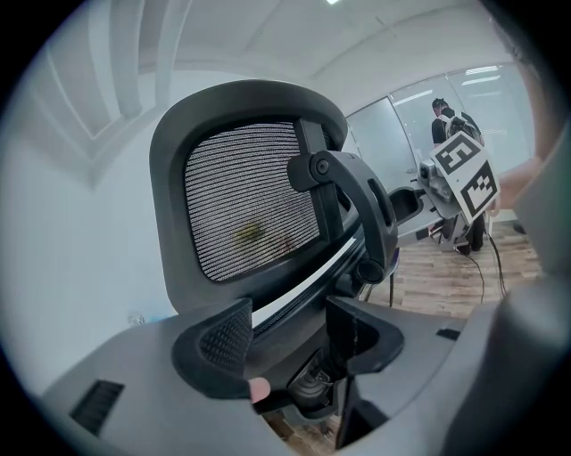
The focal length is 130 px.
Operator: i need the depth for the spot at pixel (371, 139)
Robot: 1837 mm
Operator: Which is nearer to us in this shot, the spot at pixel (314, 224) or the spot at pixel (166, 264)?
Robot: The spot at pixel (166, 264)
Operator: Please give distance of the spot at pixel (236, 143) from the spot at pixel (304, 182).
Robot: 64 mm
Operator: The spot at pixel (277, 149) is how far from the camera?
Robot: 105 mm
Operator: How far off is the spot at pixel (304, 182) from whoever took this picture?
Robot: 107 mm
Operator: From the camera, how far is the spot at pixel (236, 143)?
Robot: 94 mm
